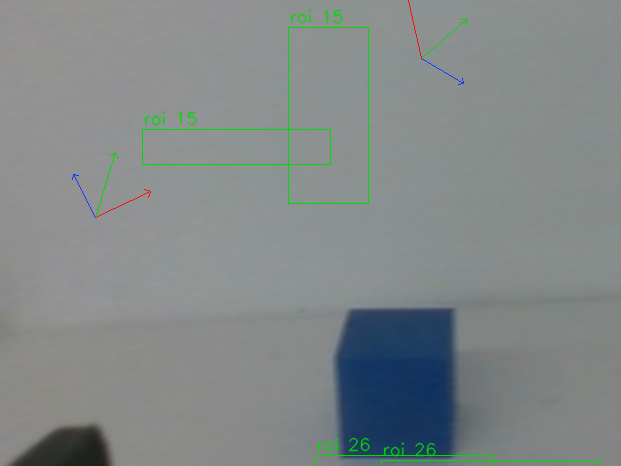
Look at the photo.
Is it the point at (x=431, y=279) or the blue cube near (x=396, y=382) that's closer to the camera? The blue cube near (x=396, y=382).
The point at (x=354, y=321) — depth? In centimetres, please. Approx. 54.0 centimetres.
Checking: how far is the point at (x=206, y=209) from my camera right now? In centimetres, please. Approx. 65.8 centimetres.
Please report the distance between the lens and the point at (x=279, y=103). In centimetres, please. Approx. 63.2 centimetres.
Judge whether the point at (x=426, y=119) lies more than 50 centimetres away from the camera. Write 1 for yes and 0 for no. 1
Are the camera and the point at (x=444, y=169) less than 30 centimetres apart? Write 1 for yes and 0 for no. 0
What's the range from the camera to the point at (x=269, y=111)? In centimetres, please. Approx. 63.4 centimetres.
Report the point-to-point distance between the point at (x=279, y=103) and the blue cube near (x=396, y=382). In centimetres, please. Approx. 19.8 centimetres.
